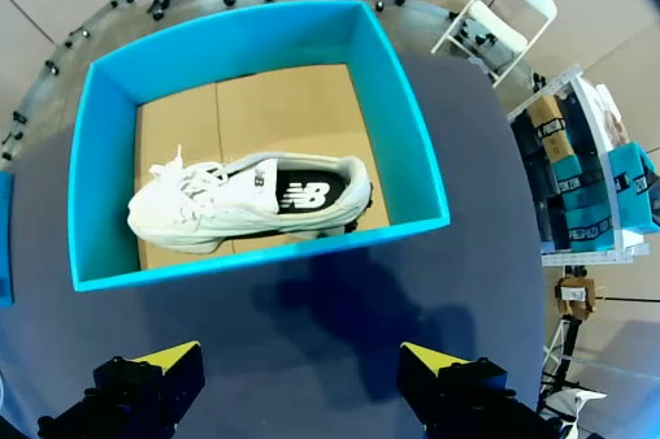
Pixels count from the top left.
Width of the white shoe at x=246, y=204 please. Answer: Around 3.2 in.
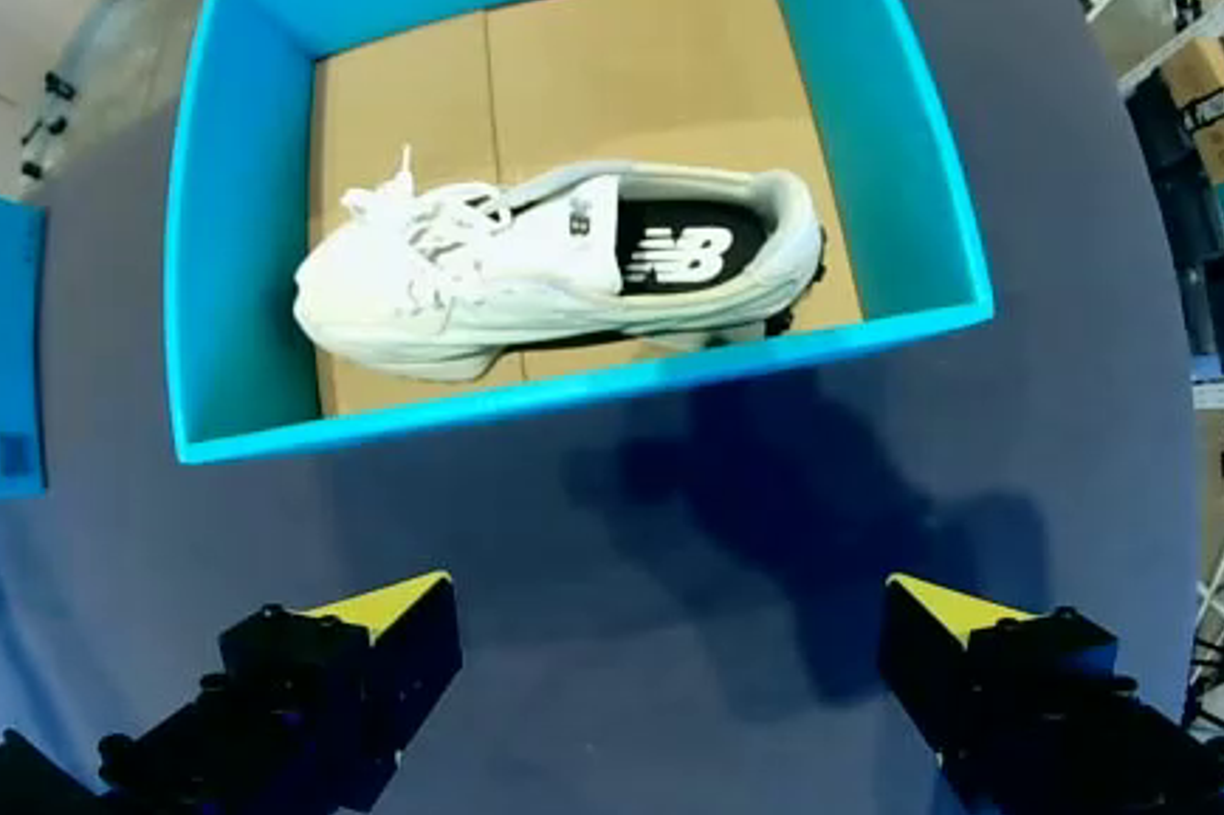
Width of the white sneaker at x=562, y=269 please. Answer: Around 3.2 in.
